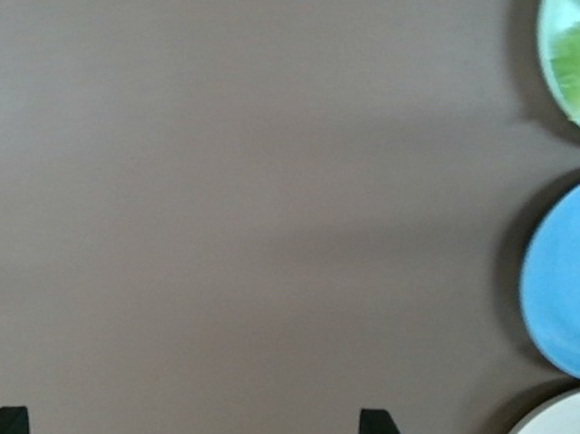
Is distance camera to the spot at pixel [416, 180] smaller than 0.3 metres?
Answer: no
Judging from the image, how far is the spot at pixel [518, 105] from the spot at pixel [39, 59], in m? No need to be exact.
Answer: about 0.39 metres
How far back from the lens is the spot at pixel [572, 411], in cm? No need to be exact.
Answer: about 53 centimetres
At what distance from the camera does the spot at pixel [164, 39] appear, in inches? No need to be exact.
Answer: about 17 inches
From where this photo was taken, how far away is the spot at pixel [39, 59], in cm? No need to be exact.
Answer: about 42 centimetres
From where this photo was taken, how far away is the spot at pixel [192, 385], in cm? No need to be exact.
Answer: about 49 centimetres
